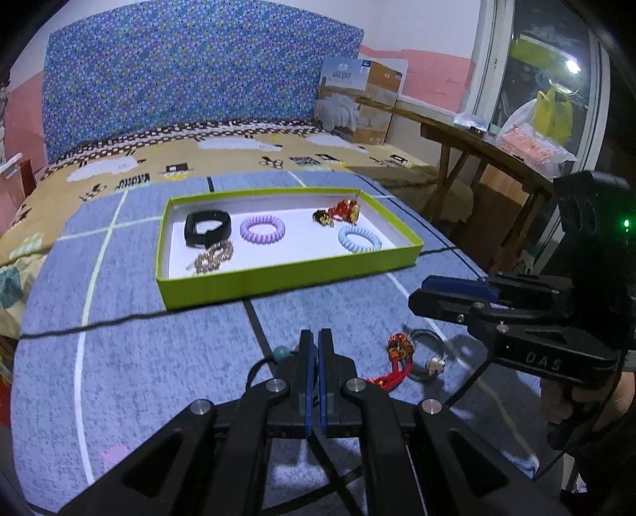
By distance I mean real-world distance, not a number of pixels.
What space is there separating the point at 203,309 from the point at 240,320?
34 millimetres

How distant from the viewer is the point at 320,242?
0.935 feet

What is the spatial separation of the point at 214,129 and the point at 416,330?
1.290m

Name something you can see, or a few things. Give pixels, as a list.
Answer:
- thin black cable (119,320)
- wooden table (484,155)

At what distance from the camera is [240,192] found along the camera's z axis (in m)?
0.291

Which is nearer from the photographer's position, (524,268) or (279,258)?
(279,258)

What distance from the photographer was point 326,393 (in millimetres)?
77

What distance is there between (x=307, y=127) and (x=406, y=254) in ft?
4.523

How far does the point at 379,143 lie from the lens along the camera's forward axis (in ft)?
4.304

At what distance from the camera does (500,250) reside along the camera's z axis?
3.299 feet

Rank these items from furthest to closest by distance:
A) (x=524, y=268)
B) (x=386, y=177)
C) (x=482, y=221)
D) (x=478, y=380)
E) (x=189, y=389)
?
(x=482, y=221) > (x=524, y=268) > (x=386, y=177) > (x=478, y=380) > (x=189, y=389)

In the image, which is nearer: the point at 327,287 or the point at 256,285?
the point at 256,285

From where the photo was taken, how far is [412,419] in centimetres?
6.5

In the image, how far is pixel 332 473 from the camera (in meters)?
0.108

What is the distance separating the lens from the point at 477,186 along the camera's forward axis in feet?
3.433

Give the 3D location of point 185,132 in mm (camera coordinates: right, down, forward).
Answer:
(-638, -695, 940)

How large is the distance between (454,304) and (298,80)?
5.216 ft

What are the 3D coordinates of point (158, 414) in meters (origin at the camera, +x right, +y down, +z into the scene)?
(-0.099, 0.091, 0.113)
